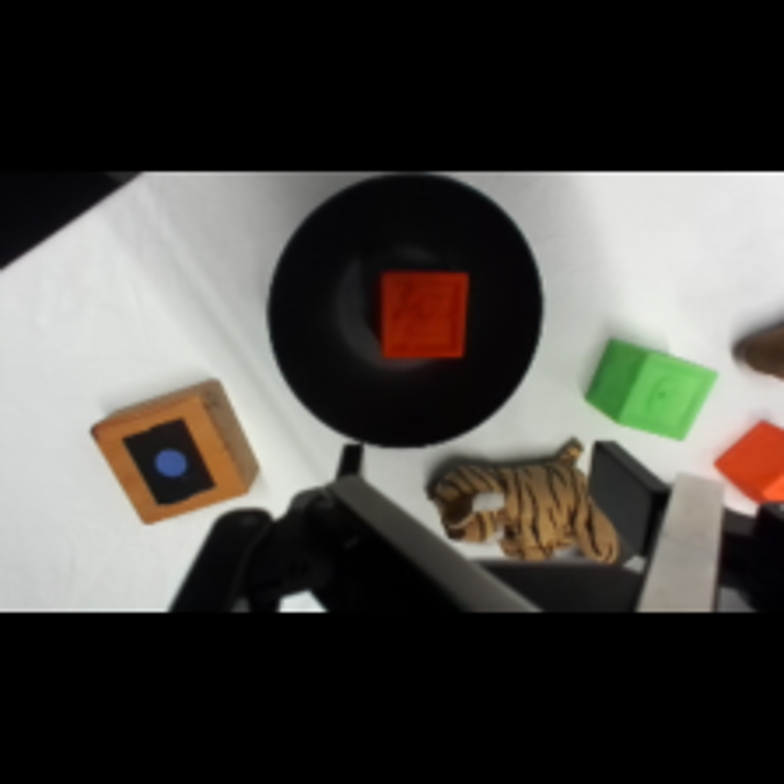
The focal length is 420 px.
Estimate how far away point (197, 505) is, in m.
0.324
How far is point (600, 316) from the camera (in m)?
0.331
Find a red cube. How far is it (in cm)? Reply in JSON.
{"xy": [432, 323], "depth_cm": 25.7}
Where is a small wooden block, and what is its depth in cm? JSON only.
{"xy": [180, 453], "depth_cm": 30.9}
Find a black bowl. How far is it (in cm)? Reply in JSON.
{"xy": [327, 278], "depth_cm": 30.2}
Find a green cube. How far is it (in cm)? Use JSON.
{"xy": [645, 390], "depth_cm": 30.1}
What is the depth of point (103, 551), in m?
0.371
